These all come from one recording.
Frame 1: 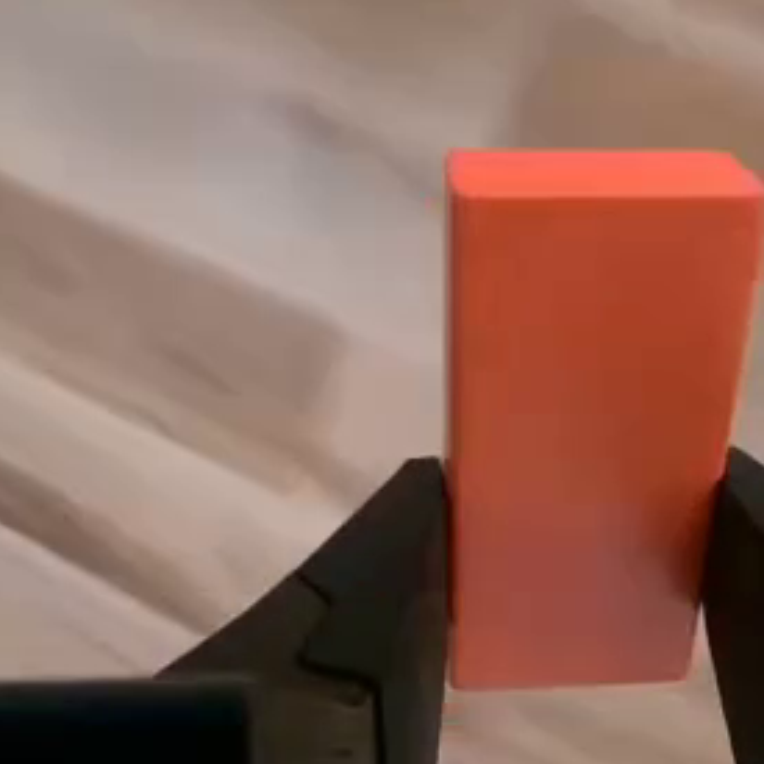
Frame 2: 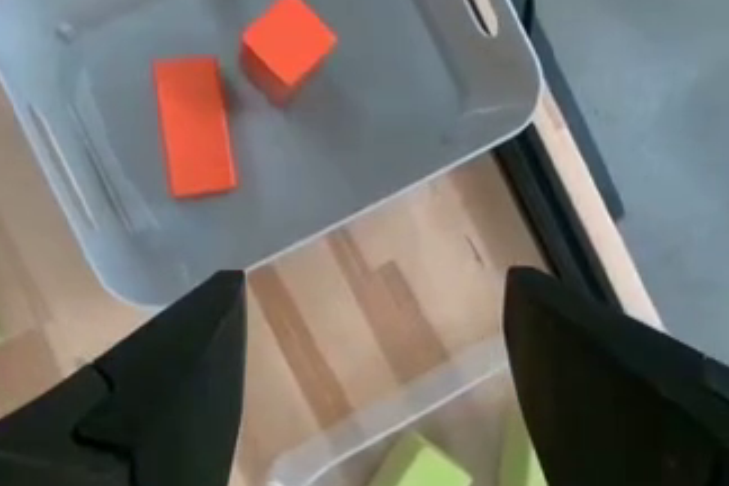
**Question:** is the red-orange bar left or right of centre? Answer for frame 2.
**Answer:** left

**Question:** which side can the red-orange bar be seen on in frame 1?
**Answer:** right

